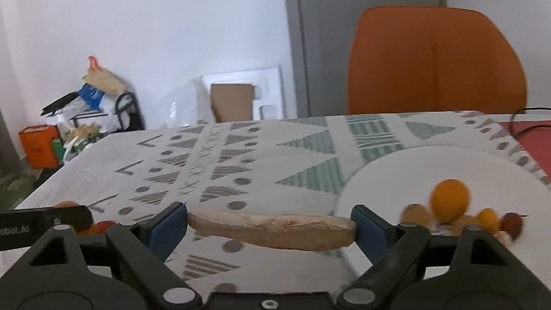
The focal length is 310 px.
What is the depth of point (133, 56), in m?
1.726
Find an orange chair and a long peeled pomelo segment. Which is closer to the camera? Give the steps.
Orange chair: pixel (438, 59), depth ≈ 65.2 cm
Long peeled pomelo segment: pixel (273, 228), depth ≈ 12.5 cm
Compare the depths: 12.5 < 65.2
Answer: long peeled pomelo segment
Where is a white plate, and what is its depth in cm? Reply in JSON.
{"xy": [467, 167], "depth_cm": 25.8}
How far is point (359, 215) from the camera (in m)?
0.121
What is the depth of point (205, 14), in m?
1.575
